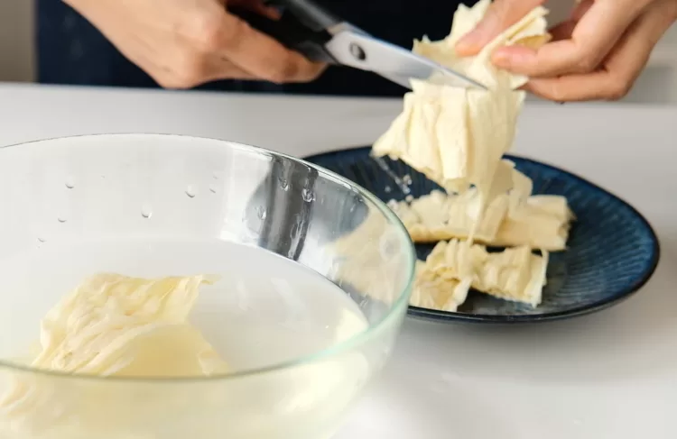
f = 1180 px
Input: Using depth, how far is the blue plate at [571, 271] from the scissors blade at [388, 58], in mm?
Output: 153 mm
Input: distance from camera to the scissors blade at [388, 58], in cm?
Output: 65.2 cm
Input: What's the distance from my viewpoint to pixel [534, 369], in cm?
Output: 55.7 cm
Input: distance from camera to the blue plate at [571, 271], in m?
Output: 0.635 m
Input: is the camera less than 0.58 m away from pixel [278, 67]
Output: no
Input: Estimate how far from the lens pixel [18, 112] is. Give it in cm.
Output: 79.1 cm
